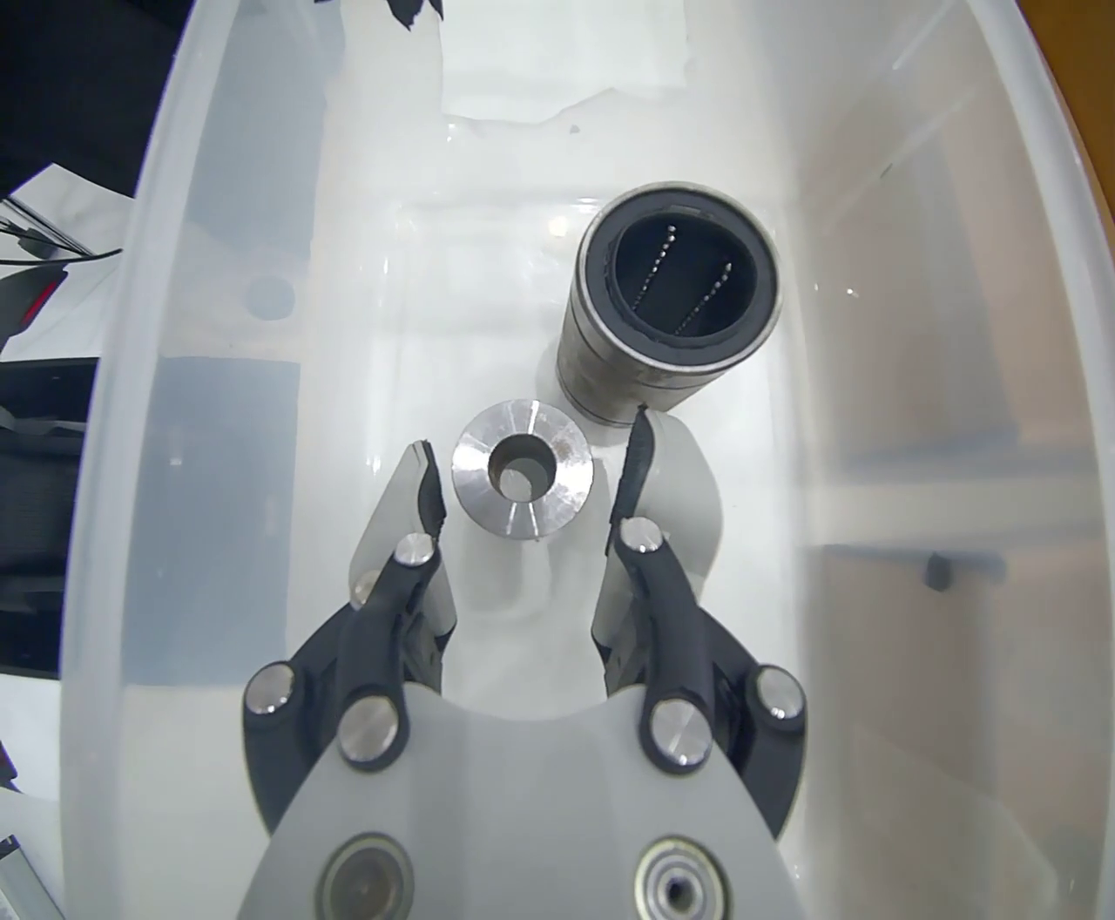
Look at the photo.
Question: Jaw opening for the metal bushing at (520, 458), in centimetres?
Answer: Around 3.8 cm, I'd say.

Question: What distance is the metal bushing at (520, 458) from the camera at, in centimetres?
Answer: The camera is 12.2 cm from the metal bushing at (520, 458).

